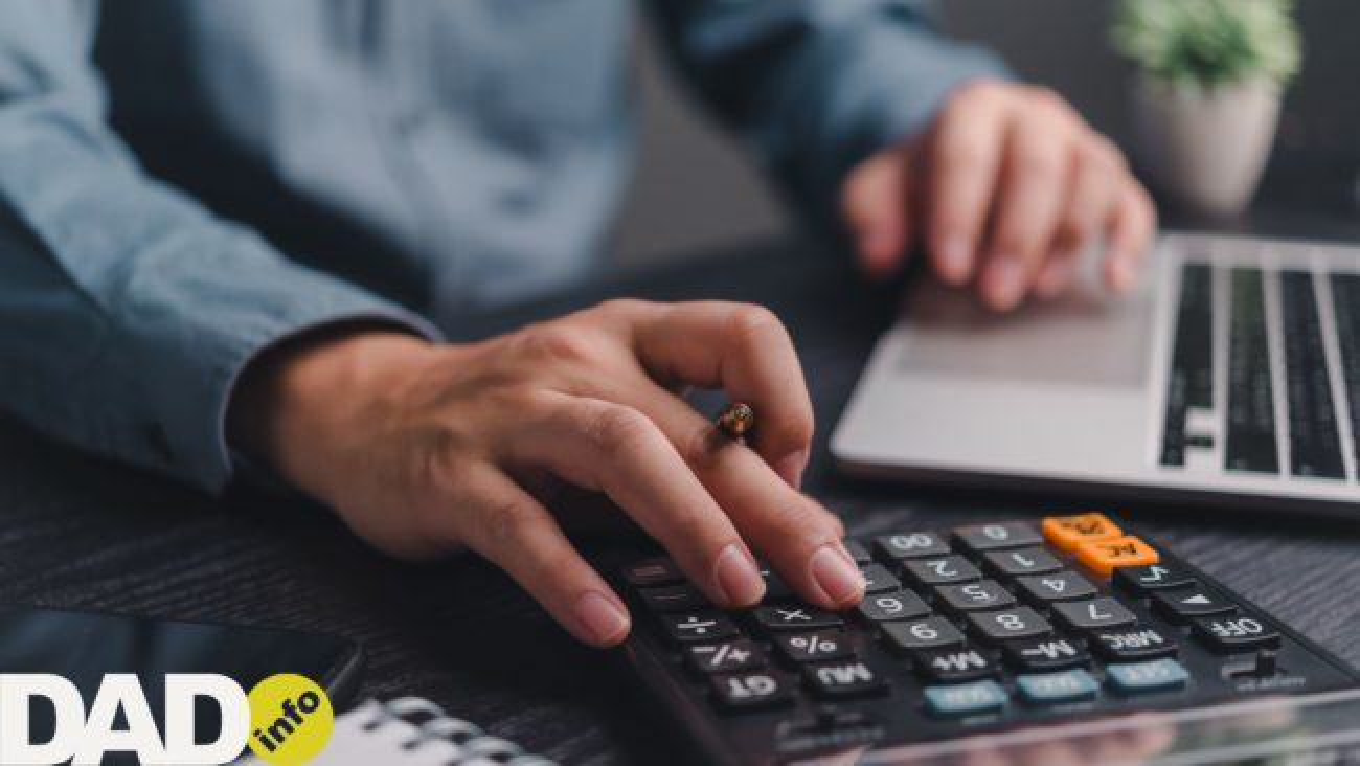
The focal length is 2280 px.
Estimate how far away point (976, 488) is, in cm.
58.2
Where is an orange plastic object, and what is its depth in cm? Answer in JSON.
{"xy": [1116, 555], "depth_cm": 51.1}
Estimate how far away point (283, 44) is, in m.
0.767
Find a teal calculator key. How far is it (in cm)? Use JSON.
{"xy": [965, 697], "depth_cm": 45.2}
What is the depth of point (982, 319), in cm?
70.8
